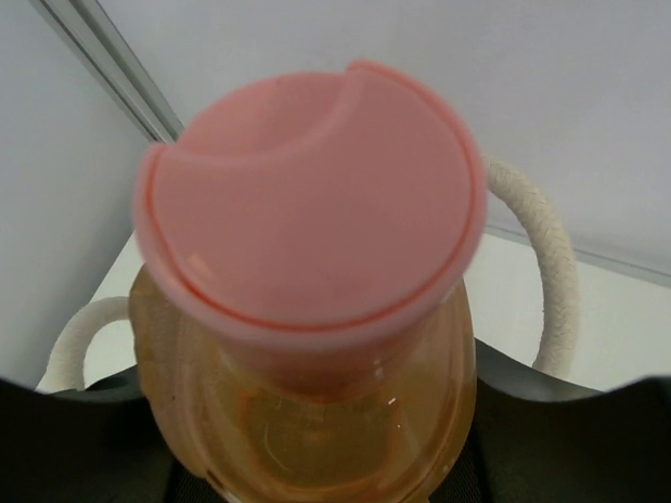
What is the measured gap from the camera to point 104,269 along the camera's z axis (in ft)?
1.473

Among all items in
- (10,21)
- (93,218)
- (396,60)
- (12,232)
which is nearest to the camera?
(396,60)

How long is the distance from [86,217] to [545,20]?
1.371 feet

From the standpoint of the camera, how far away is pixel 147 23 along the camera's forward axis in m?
0.326

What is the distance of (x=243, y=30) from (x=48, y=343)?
353mm

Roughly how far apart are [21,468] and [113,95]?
0.441m

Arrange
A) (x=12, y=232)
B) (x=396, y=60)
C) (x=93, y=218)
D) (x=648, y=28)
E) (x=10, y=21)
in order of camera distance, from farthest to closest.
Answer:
(x=93, y=218), (x=12, y=232), (x=10, y=21), (x=396, y=60), (x=648, y=28)

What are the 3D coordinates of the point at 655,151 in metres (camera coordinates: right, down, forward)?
(0.196, -0.062, 0.257)

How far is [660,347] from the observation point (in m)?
0.334

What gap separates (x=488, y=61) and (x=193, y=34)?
8.53 inches

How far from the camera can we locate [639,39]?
7.98 inches

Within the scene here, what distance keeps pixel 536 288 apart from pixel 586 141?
0.464 ft

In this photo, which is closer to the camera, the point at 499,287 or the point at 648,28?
the point at 648,28

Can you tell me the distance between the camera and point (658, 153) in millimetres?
258

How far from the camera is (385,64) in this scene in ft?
0.901

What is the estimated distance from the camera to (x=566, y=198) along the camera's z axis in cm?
33.0

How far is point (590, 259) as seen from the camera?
371 millimetres

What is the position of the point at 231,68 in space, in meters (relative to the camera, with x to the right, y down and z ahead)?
(-0.084, -0.147, 0.339)

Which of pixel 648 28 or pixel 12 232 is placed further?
pixel 12 232

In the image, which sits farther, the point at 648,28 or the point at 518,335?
the point at 518,335

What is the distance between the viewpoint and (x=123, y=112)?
418 millimetres

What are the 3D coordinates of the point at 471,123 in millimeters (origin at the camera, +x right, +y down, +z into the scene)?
(95, -90, 295)

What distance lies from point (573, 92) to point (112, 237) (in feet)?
1.447
